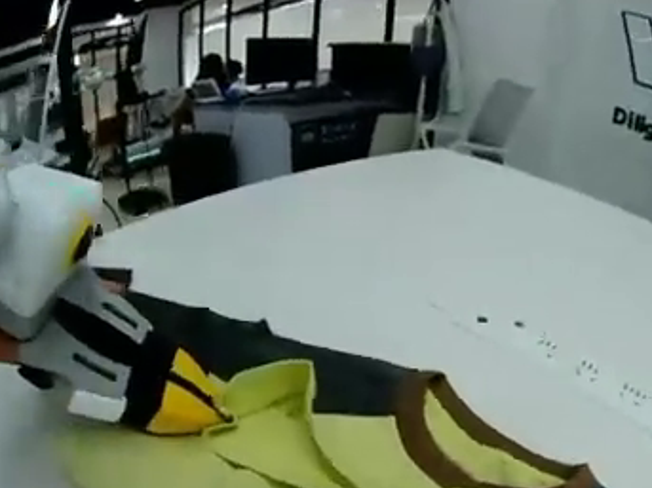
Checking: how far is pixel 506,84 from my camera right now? about 1.89 meters
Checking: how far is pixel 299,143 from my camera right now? about 2.12 meters
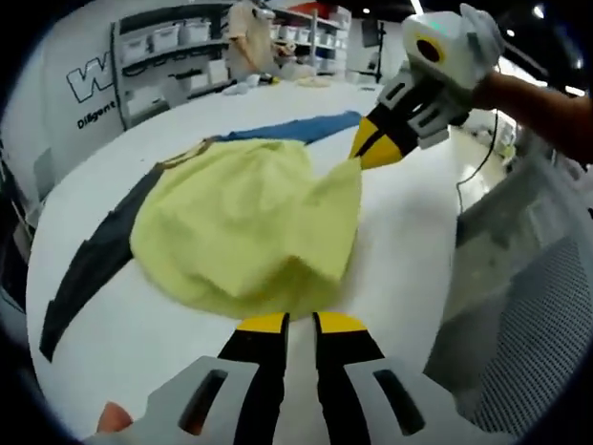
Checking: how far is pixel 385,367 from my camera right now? about 0.05 meters
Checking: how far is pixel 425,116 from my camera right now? about 0.13 meters
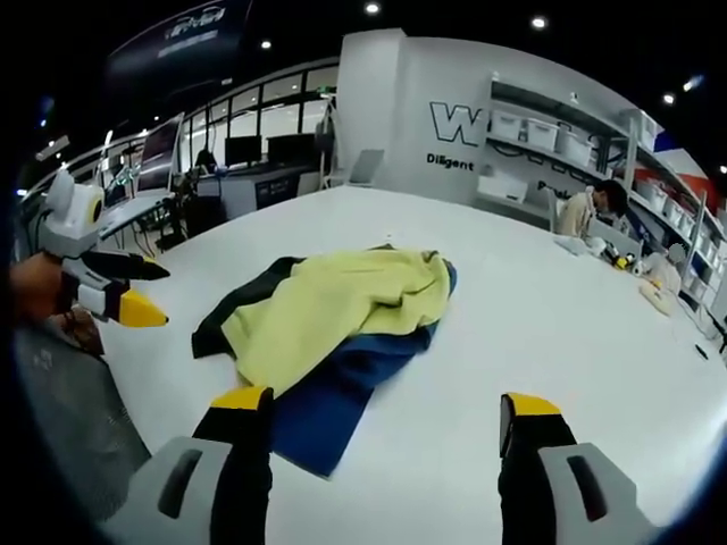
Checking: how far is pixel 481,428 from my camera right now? about 0.18 meters
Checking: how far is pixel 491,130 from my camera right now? about 1.57 meters
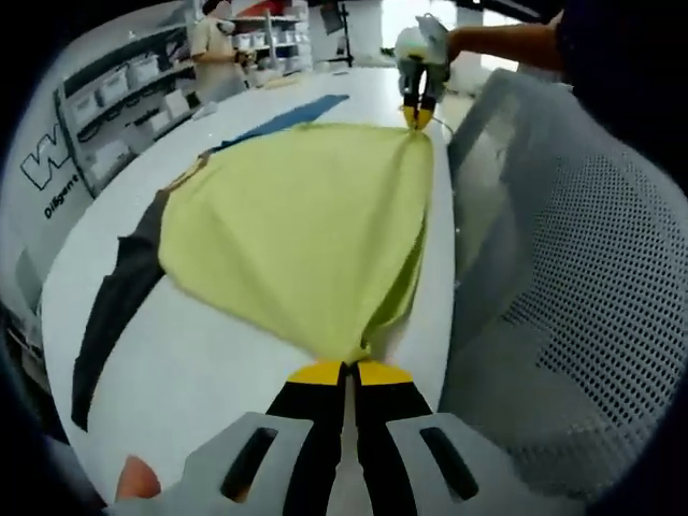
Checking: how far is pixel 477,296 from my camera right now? about 0.15 meters
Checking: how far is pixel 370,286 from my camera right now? about 0.15 meters
